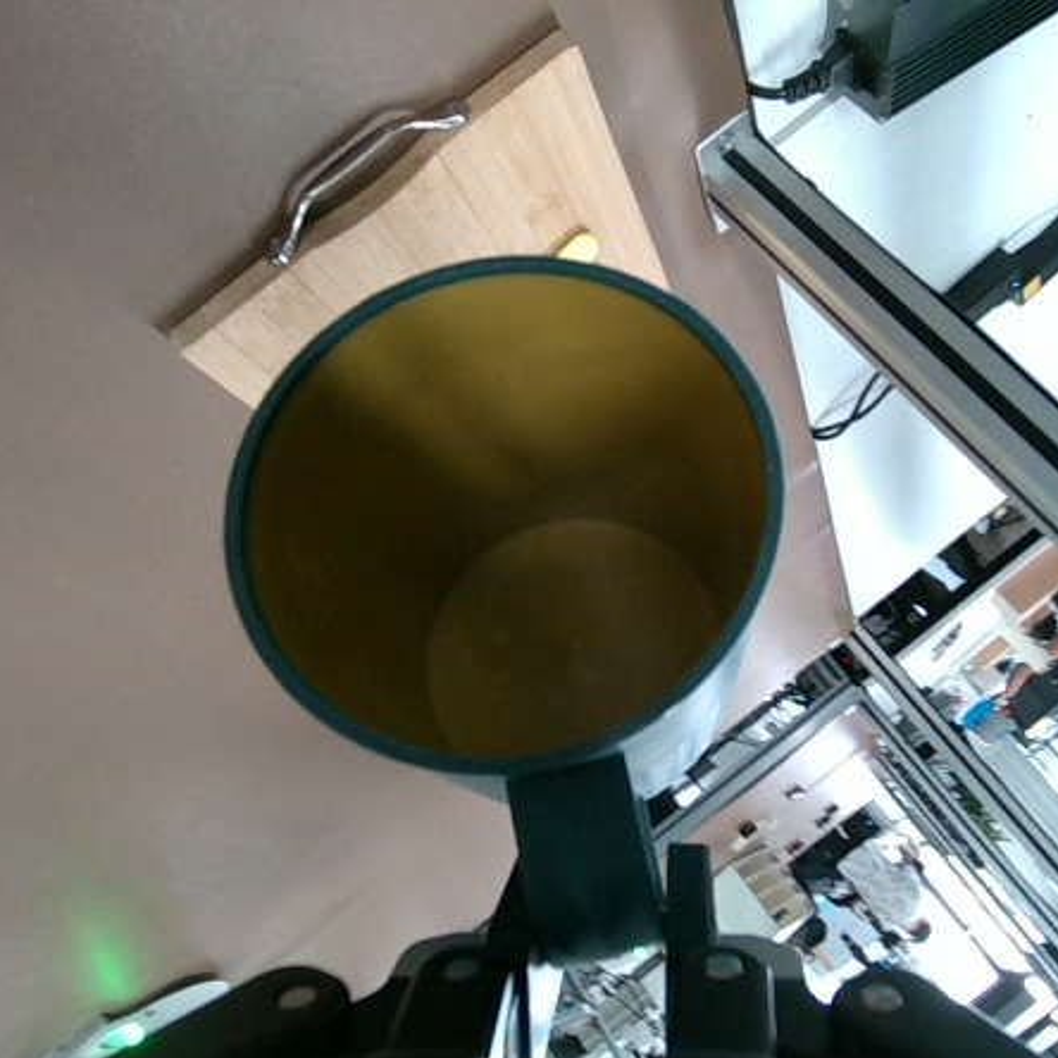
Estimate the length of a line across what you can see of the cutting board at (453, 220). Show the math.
Physical size: about 24.2 cm
Endpoints: (179, 325), (618, 157)
Size in pixels = sqrt((618 - 179)^2 + (325 - 157)^2) = 470 px
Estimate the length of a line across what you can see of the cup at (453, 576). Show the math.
Physical size: about 7.1 cm
Endpoints: (227, 508), (738, 662)
Size in pixels = sqrt((738 - 227)^2 + (662 - 508)^2) = 534 px
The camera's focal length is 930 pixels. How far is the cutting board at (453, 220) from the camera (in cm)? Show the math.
Distance = focal length * physical size / size in pixels = 930 * 24.2 / 470 = 47.9 cm
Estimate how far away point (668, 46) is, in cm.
48.7
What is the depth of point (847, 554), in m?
1.359
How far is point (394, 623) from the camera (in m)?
0.173
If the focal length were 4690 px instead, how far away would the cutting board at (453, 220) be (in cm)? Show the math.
Distance = focal length * physical size / size in pixels = 4690 * 24.2 / 470 = 241.5 cm
